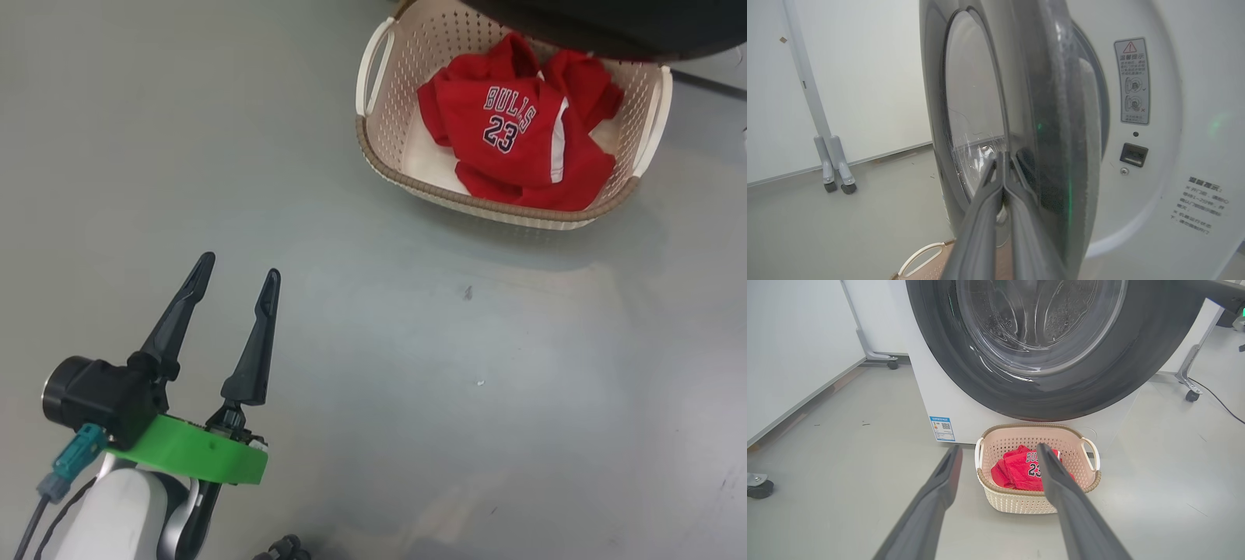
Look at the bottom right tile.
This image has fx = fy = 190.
<question>i need the depth for the spot at pixel [1029, 487]
(Unit: m) Number only.</question>
<answer>0.393</answer>
